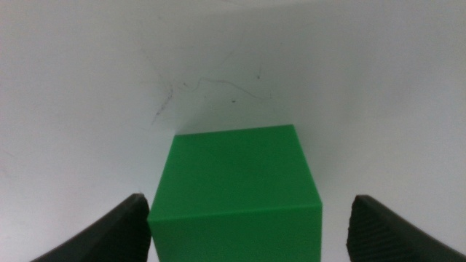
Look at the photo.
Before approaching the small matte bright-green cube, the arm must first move 0 centimeters to the left and 2 centimeters up.
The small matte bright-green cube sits 9 centimeters from the camera.
